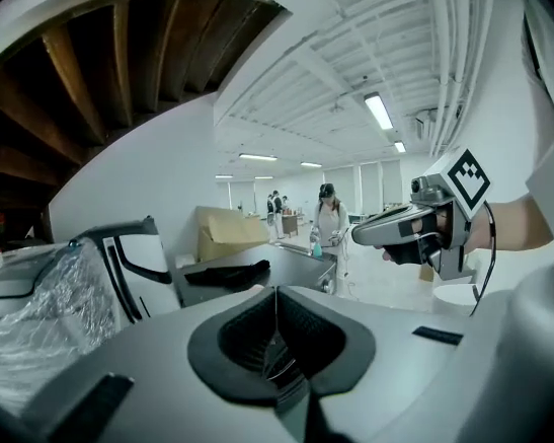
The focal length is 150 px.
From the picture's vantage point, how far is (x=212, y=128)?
1.530 metres

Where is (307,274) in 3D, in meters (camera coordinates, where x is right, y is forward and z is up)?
(0.123, 0.600, -0.214)

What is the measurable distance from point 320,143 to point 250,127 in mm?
2116

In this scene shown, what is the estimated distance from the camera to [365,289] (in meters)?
2.138

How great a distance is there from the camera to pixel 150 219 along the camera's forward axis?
96.5cm

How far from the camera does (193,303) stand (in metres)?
0.440

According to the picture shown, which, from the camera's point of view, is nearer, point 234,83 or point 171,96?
point 171,96

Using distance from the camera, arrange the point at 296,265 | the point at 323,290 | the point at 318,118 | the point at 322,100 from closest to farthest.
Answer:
the point at 323,290 → the point at 296,265 → the point at 322,100 → the point at 318,118

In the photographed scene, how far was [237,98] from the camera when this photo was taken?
1450 millimetres

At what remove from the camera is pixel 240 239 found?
118.6 centimetres

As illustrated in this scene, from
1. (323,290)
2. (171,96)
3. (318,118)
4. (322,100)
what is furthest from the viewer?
(318,118)

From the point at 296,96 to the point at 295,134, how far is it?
149.4 centimetres

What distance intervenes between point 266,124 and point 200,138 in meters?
1.688

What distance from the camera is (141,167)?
3.512ft

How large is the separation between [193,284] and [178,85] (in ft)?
5.143

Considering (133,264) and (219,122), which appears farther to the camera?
(219,122)

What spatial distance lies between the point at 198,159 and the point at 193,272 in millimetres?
1335

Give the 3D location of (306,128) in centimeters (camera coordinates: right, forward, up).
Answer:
(64.6, 292.8, 199.8)

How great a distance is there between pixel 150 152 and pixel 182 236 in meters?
0.913

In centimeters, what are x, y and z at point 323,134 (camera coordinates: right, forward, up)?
(112.0, 322.8, 205.4)

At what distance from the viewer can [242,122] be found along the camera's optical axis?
2368 millimetres

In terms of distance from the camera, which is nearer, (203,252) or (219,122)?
(203,252)

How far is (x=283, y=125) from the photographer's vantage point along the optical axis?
272.5cm
